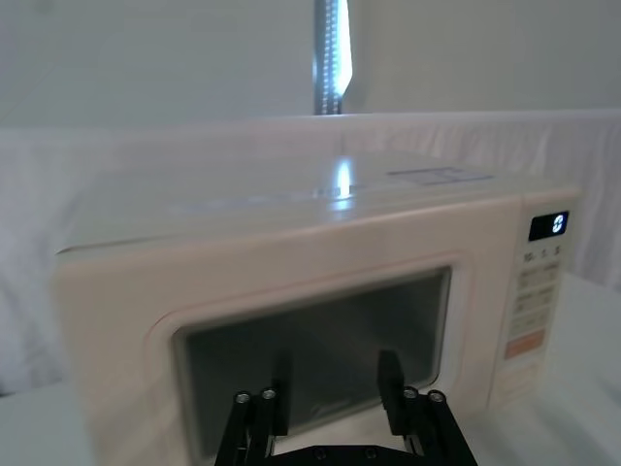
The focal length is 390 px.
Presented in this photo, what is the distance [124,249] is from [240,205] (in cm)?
10.2

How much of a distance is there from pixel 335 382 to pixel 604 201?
1027mm

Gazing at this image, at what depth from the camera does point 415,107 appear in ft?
3.131

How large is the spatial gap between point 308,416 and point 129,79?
2.181ft

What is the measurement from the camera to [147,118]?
729 mm

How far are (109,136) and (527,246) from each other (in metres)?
0.500

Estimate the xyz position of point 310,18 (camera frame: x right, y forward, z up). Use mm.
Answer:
(-6, 795, 445)

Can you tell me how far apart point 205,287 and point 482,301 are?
25.0 centimetres

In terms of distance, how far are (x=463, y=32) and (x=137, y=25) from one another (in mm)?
745

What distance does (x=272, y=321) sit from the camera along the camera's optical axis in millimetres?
263

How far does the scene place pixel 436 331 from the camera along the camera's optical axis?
13.59 inches

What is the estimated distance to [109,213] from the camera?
278mm

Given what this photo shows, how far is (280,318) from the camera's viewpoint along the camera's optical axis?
0.872 ft

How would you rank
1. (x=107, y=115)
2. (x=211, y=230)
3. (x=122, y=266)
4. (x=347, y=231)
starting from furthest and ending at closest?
(x=107, y=115), (x=347, y=231), (x=211, y=230), (x=122, y=266)

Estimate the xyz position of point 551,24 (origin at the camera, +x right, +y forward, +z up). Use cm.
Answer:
(66.1, 106.0, 57.9)

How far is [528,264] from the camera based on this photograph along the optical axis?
35.8cm

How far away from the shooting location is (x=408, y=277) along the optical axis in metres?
0.304

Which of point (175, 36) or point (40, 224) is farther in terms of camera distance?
point (175, 36)

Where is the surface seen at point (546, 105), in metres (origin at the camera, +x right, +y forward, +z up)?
(0.709, 1.160, 0.388)

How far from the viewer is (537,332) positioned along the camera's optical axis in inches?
15.75

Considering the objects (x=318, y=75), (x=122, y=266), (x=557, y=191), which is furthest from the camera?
(x=318, y=75)

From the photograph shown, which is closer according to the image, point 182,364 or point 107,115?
point 182,364

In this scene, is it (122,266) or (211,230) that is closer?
(122,266)
